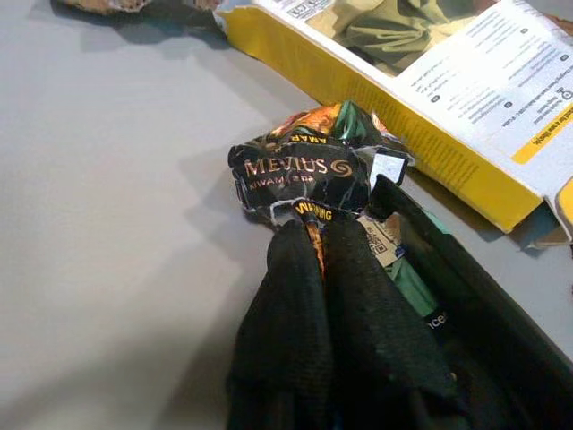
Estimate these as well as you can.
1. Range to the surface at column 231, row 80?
6.9 inches
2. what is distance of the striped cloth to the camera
no striped cloth in this image
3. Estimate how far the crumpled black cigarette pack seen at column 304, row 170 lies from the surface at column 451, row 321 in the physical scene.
2.3 inches
